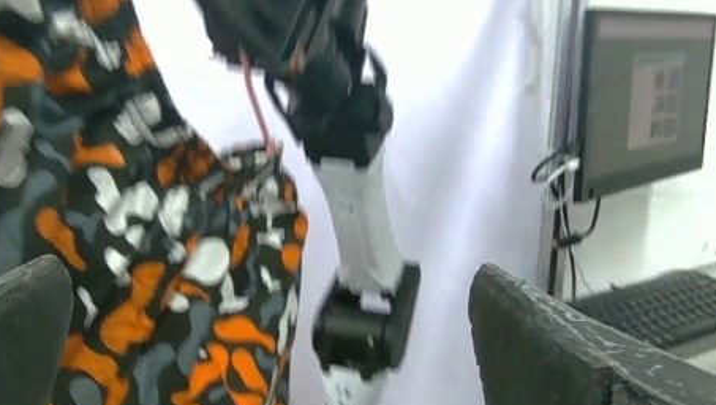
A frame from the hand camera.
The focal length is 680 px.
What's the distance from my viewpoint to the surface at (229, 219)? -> 18.5 in from the camera.
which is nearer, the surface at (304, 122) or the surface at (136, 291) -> Pretty sure it's the surface at (136, 291).
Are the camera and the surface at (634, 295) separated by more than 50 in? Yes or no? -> No
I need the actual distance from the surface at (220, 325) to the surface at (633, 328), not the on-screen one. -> That's roughly 22.0 in.
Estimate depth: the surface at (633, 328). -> Approximately 32.6 in.
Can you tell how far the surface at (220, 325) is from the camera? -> Around 17.9 in.
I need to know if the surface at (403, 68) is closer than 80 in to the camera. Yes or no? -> Yes
